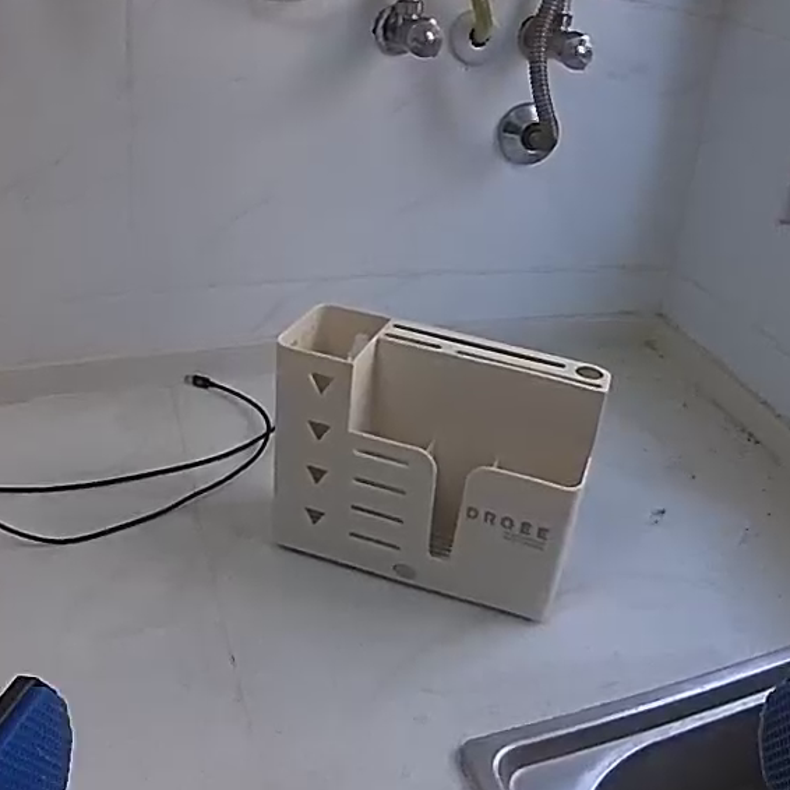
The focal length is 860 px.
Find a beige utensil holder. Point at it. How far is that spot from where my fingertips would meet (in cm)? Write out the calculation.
Where the fingertips would meet: at (418, 683), depth ≈ 12.9 cm
Beige utensil holder: at (430, 462), depth ≈ 55.4 cm
Ahead = object depth − fingertip depth = 55.4 − 12.9 = 42.5 cm
Right of the fingertips ≈ 1.1 cm
Down from the fingertips ≈ -2.6 cm
Total distance = √(ahead² + right² + down²) = √(42.5² + 1.1² + (-2.6)²) = 42.6 cm
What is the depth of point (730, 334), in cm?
88.5
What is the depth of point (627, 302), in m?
0.977
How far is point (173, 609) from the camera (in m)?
0.573
